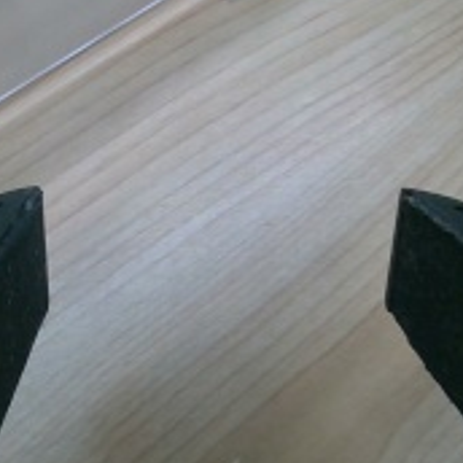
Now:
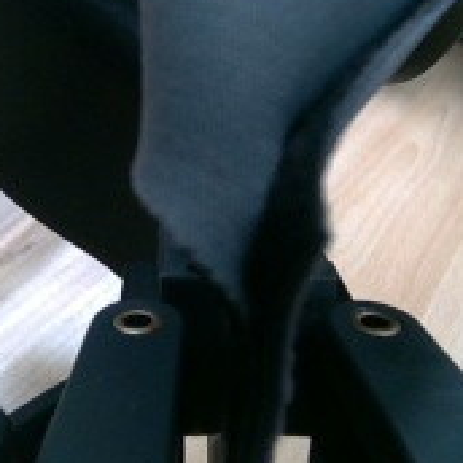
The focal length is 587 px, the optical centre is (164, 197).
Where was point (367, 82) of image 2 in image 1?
moved
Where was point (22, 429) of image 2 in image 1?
on the gripper
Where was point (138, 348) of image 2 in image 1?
on the gripper
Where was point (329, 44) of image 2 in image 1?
moved
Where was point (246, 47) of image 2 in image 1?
out of view
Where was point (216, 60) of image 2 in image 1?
moved
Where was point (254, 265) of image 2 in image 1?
moved
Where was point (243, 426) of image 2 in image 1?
on the gripper
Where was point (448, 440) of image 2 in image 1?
on the gripper
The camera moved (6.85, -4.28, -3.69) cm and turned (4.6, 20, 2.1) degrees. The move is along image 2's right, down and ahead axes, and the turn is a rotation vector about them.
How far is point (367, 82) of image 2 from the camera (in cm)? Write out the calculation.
In image 1: it moved, so can't triangulate
Depth ≈ 7.5 cm
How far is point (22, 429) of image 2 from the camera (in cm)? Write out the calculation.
In image 1: it moves with the camera, so can't triangulate
Depth ≈ 6.5 cm
